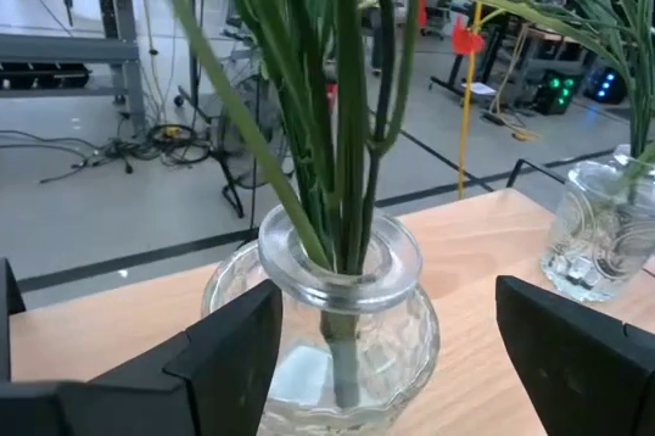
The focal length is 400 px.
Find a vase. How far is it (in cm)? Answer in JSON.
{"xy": [623, 208], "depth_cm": 23.0}
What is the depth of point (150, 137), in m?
2.14
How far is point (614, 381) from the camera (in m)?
0.06
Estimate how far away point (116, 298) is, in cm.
18.8
